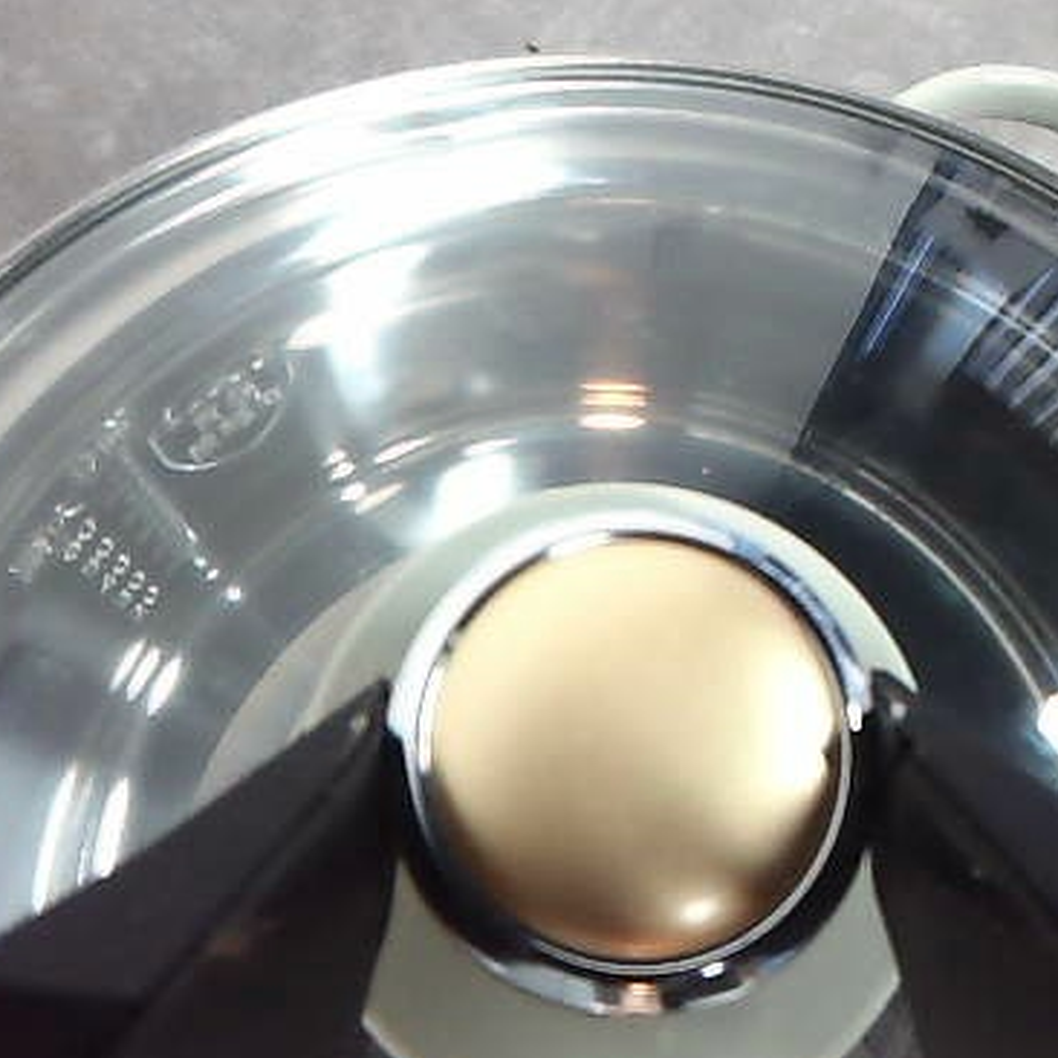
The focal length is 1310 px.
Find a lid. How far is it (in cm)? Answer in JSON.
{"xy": [883, 411], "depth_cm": 23.4}
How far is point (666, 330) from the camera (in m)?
0.232
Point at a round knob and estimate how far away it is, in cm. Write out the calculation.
Position in the image: (640, 721)
Endpoints: (625, 964), (646, 537)
Size in pixels = √((646 − 625)² + (964 − 537)²) = 428 px
Physical size ≈ 3.9 cm
Distance from the camera = focal length × physical size / size in pixels = 1310 × 3.9 / 428 = 11.9 cm
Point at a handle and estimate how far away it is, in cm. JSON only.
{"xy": [1050, 99], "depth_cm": 24.0}
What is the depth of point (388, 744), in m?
0.125
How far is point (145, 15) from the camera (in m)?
0.381
